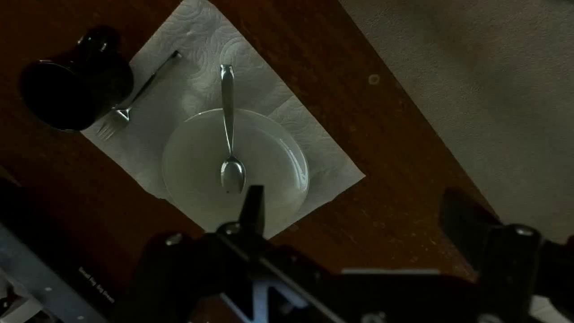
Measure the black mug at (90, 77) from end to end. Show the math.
Actual span: about 12.0 cm
Edges: (32, 111), (123, 58)
Span in the image = sqrt((123 - 32)^2 + (111 - 58)^2) = 105 px
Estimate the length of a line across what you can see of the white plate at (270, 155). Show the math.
Actual span: about 21.4 cm
Edges: (163, 173), (307, 163)
Span in the image = sqrt((307 - 163)^2 + (173 - 163)^2) = 144 px
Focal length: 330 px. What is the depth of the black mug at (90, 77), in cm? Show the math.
Distance = focal length * actual span / span in the image = 330 * 12.0 / 105 = 37.7 cm
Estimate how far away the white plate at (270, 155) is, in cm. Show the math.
Distance = focal length * actual span / span in the image = 330 * 21.4 / 144 = 49.0 cm
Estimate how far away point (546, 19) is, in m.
1.112
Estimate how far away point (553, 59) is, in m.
1.171
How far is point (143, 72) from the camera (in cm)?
44.1
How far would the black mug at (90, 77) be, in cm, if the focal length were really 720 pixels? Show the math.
Distance = focal length * actual span / span in the image = 720 * 12.0 / 105 = 82.3 cm
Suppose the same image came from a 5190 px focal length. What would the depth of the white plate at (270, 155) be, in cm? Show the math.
Distance = focal length * actual span / span in the image = 5190 * 21.4 / 144 = 771.3 cm
